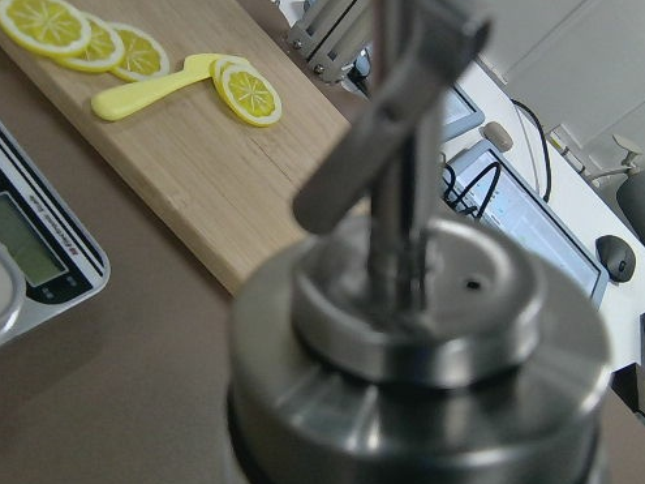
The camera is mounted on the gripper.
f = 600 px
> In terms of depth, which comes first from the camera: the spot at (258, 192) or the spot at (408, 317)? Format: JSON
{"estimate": "spot at (408, 317)"}
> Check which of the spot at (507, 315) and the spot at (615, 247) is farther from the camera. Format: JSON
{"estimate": "spot at (615, 247)"}
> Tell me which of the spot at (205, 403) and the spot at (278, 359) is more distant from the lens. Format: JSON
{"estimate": "spot at (205, 403)"}
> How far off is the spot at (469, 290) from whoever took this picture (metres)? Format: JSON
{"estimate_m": 0.144}
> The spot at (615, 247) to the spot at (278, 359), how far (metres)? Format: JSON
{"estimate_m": 1.051}
